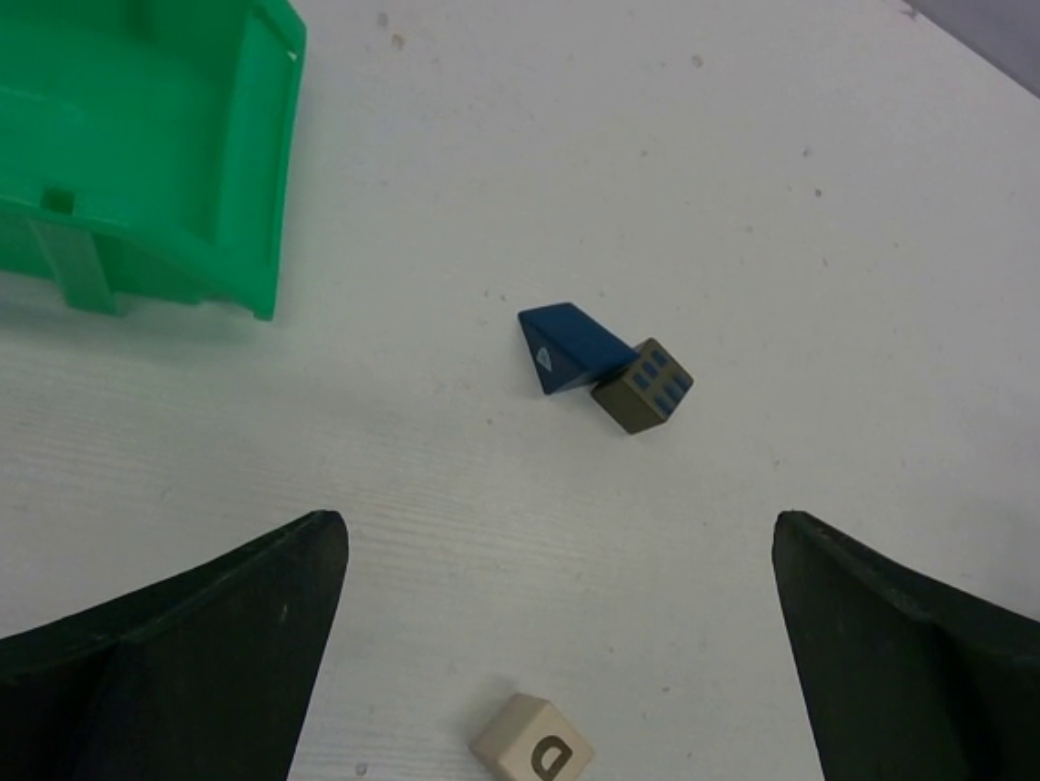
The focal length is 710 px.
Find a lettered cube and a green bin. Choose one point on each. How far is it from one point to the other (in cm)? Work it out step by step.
Lettered cube: pixel (639, 396), depth ≈ 31.6 cm
Green bin: pixel (145, 110), depth ≈ 26.8 cm
Gap in the image plane ≈ 21.9 cm
Depth gap = 31.6 − 26.8 = 4.8 cm
Total distance = √(gap in the image plane² + depth gap²) = √(21.9² + 4.8²) = 22.4 cm
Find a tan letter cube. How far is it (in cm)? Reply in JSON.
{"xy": [530, 747], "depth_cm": 26.0}
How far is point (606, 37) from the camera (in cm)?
38.8
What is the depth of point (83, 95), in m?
0.26
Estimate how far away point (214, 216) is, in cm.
23.2
